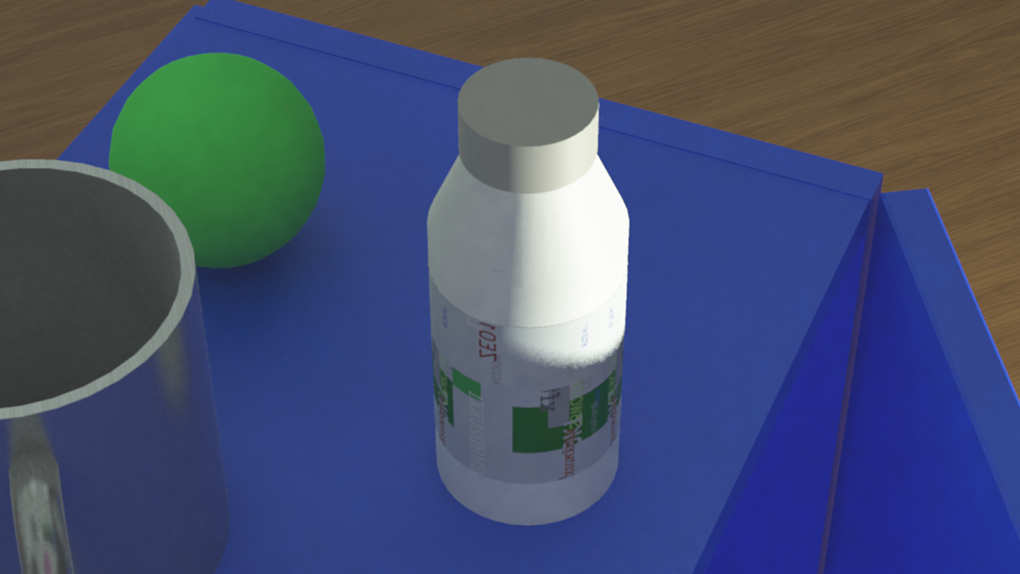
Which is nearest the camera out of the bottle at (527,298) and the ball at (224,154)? The bottle
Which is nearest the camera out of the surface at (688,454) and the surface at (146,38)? The surface at (688,454)
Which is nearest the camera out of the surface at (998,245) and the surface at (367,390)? The surface at (367,390)
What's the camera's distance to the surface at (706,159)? 628 mm
